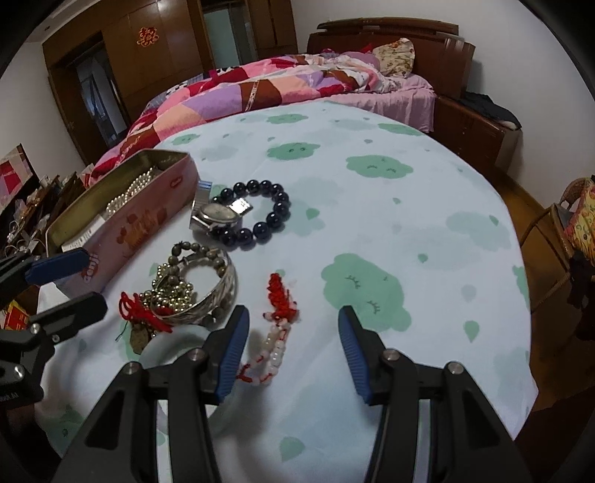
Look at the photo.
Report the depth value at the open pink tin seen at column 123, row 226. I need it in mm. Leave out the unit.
170
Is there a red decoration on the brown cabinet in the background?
Yes, a red decoration is on the cabinet.
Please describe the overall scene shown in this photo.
Several pieces of jewellery, including beaded bracelets, and an open pink box lie on a white surface patterned with green clouds and drops. Dark gripper fingers with blue tips extend into the foreground. Behind the surface is a bed with colourful bedding and a dark wooden headboard, with brown cabinets to the left.
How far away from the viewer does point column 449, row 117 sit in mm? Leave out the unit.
969
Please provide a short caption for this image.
Robotic gripper facing jewellery in a bedroom
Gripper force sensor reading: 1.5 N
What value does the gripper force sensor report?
1.5 N
